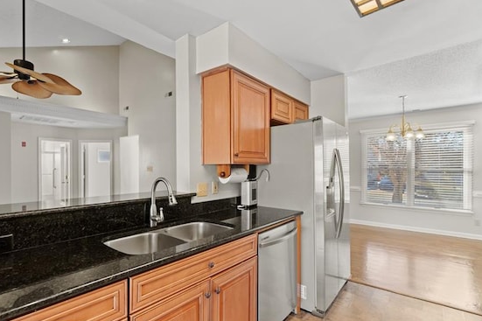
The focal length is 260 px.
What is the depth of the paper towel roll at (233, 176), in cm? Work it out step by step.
Opposite edges: (218, 176), (248, 175)
True size ≈ 28.7 cm
Size in pixels = √((248 - 218)² + (176 - 175)²) = 30 px
Depth = focal length × true size / size in pixels = 260 × 28.7 / 30 = 248.7 cm
